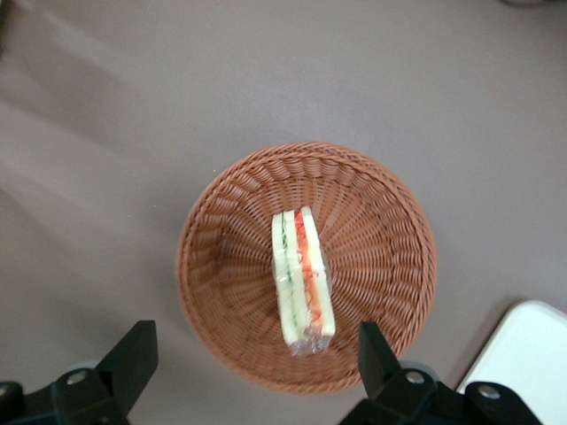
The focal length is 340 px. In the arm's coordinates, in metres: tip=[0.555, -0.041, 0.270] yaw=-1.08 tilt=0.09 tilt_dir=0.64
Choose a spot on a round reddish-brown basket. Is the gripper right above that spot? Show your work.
Round reddish-brown basket: pixel (221, 266)
Where the gripper would land: (276, 251)
Error right in the picture: about -0.074 m
Error up in the picture: about -0.030 m
Picture right, in the arm's axes = (cos(yaw), sin(yaw)) = (cos(-1.08), sin(-1.08)) = (0.471, -0.882)
Picture up, in the arm's axes = (-sin(yaw), cos(yaw)) = (0.882, 0.471)
Move = error right * picture right + error up * picture up = -0.074 * (0.471, -0.882) + (-0.030) * (0.882, 0.471) = (-0.061, 0.051) m
Goal = tip + move = (0.555, -0.041) + (-0.061, 0.051) = (0.494, 0.010) m
Distance to move = sqrt((-0.061)^2 + 0.051^2) = 0.080 m
Lined up (within 0.02 m)? 0.080 >= 0.02, so no
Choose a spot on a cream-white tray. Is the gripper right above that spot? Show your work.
Cream-white tray: pixel (524, 354)
Where the gripper would land: (276, 251)
Error right in the picture: about 0.318 m
Error up in the picture: about -0.153 m
Picture right, in the arm's axes = (cos(yaw), sin(yaw)) = (cos(-1.08), sin(-1.08)) = (0.471, -0.882)
Picture up, in the arm's axes = (-sin(yaw), cos(yaw)) = (0.882, 0.471)
Move = error right * picture right + error up * picture up = 0.318 * (0.471, -0.882) + (-0.153) * (0.882, 0.471) = (0.015, -0.353) m
Goal = tip + move = (0.555, -0.041) + (0.015, -0.353) = (0.570, -0.394) m
Distance to move = sqrt(0.015^2 + (-0.353)^2) = 0.353 m
Lined up (within 0.02 m)? 0.353 >= 0.02, so no
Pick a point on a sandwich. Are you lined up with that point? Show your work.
Sandwich: pixel (301, 275)
Where the gripper would land: (276, 251)
Error right in the picture: about 0.026 m
Error up in the picture: about -0.022 m
Picture right, in the arm's axes = (cos(yaw), sin(yaw)) = (cos(-1.08), sin(-1.08)) = (0.471, -0.882)
Picture up, in the arm's axes = (-sin(yaw), cos(yaw)) = (0.882, 0.471)
Move = error right * picture right + error up * picture up = 0.026 * (0.471, -0.882) + (-0.022) * (0.882, 0.471) = (-0.007, -0.033) m
Goal = tip + move = (0.555, -0.041) + (-0.007, -0.033) = (0.548, -0.074) m
Distance to move = sqrt((-0.007)^2 + (-0.033)^2) = 0.034 m
Lined up (within 0.02 m)? 0.034 >= 0.02, so no
